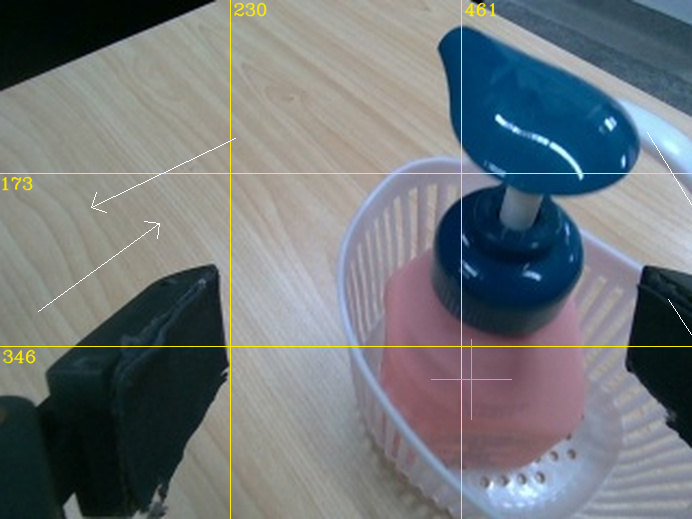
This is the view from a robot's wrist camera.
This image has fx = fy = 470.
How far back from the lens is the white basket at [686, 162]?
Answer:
11.3 centimetres
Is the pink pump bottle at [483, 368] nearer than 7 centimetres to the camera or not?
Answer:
nope
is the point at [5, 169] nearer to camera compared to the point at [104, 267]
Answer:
nope
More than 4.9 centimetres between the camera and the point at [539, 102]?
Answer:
yep
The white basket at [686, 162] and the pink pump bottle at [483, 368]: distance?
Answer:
7.5 centimetres
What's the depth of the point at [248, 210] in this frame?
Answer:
30.1 centimetres
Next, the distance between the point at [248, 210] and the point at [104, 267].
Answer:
8.8 centimetres
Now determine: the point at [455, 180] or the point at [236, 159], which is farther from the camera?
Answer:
the point at [236, 159]
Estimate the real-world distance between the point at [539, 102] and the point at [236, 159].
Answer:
27.0 centimetres
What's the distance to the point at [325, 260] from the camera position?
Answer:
27.4 centimetres
